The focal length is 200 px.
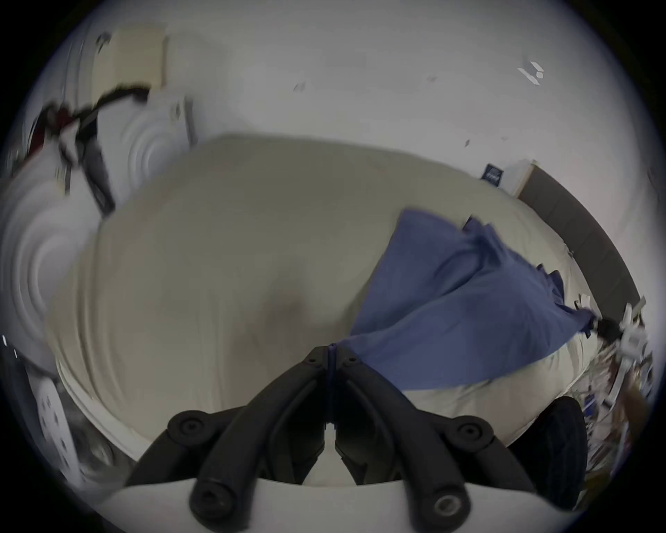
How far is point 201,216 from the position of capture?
12.69 inches

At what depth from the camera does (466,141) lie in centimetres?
84.9

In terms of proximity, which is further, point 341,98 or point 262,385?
point 341,98

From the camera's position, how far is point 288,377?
79mm

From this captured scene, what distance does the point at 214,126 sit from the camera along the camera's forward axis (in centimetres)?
79.1

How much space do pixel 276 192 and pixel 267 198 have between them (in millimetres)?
33

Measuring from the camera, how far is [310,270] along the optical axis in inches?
11.01

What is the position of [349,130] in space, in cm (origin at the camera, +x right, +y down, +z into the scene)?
(8.6, -72.0, 87.3)

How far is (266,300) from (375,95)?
1063 mm

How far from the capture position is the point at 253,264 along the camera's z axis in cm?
27.1

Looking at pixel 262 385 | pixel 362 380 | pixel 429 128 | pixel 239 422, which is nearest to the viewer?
pixel 239 422

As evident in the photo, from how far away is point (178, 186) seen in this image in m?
0.383

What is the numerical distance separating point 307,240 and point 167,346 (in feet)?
0.849

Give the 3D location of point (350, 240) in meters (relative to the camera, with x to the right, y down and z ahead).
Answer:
(0.029, -0.046, 0.332)

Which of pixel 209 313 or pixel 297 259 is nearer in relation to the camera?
pixel 209 313

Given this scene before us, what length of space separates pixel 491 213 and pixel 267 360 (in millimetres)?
817

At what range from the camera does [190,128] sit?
764 mm

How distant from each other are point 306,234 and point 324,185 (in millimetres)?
188

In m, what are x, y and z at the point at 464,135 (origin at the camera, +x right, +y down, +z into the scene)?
(0.778, -0.783, 0.821)

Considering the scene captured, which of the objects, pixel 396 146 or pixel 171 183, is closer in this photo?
pixel 171 183

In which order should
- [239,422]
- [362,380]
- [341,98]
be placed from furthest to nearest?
1. [341,98]
2. [362,380]
3. [239,422]

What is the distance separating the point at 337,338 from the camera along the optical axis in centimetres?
22.2

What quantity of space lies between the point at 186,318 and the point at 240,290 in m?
0.084
